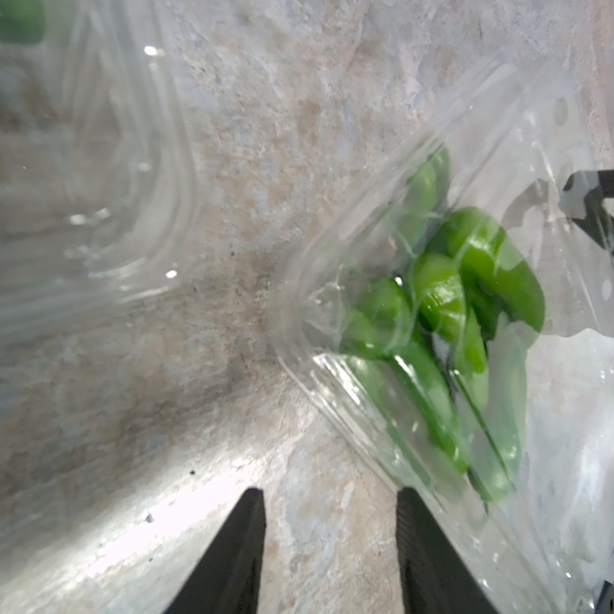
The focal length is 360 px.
Operator: is the curved green pepper @ x=464, y=246 right of your jaws? (Y/N)
Robot: Y.
Operator: Assuming the fingertips can cover 20 centimeters in a straight line, is the container @ x=37, y=167 too far for them to reach? (Y/N)
Robot: N.
Operator: Suppose the container @ x=37, y=167 doesn't move. Would the curved green pepper @ x=464, y=246 have to travel farther from the camera or closer to the camera to reach it?
Robot: Closer.
